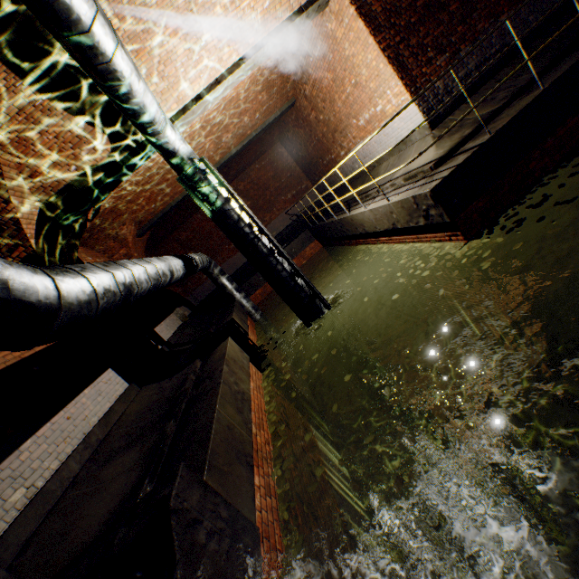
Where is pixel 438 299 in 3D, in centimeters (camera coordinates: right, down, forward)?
(412, 29, 802)

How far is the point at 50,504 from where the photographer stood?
3525 millimetres

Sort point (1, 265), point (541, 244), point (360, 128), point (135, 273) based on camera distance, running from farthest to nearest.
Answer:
point (360, 128), point (541, 244), point (135, 273), point (1, 265)

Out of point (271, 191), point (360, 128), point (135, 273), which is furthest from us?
point (271, 191)

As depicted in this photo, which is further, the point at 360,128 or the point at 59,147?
the point at 360,128

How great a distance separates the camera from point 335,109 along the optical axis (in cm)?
970

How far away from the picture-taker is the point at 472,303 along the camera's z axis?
6621 mm

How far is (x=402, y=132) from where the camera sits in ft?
26.0

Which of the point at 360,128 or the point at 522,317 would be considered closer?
the point at 522,317

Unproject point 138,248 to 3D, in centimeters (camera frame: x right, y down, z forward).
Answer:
(-597, -163, 1148)

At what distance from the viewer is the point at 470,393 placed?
709 cm

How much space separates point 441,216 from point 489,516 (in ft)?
17.7

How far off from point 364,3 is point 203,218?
38.8ft

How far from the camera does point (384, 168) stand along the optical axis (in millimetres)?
8984

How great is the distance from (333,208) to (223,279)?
5561mm

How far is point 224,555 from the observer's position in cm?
212

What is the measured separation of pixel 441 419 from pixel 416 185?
5.71 metres

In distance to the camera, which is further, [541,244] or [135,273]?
[541,244]

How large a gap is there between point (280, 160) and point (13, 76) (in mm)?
13728

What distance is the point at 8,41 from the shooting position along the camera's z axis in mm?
3273

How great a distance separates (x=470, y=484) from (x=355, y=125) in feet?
32.9

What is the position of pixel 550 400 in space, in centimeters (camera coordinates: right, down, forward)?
(502, 213, 557)

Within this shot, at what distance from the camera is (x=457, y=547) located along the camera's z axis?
16.1 feet
